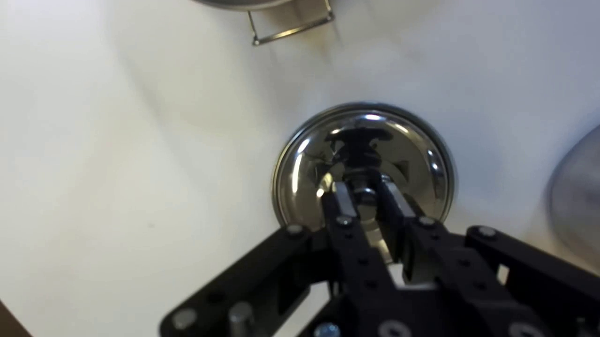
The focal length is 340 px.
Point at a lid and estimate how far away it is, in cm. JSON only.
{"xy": [373, 130], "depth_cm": 16.8}
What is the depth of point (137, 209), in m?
0.203
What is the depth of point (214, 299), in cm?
8.8
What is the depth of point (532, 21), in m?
0.154
